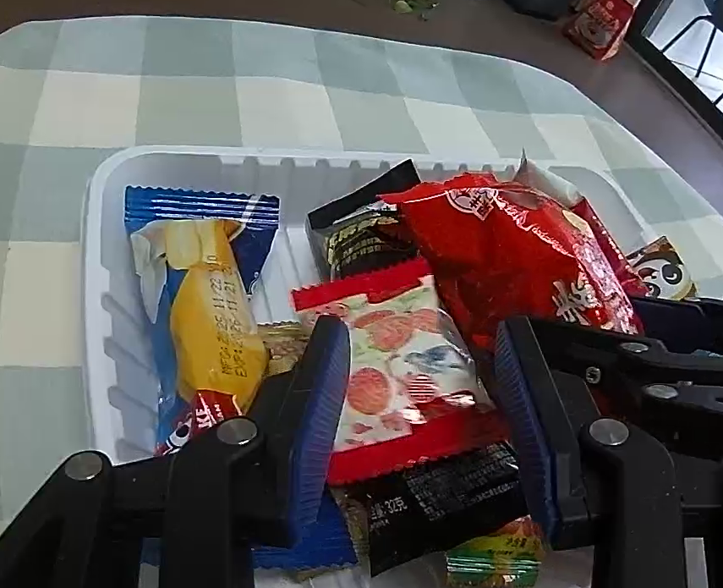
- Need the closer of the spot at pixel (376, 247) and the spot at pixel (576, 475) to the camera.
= spot at pixel (576, 475)
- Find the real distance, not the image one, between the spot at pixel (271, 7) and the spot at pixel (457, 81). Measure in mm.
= 1163
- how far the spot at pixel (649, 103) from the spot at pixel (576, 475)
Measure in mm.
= 2180
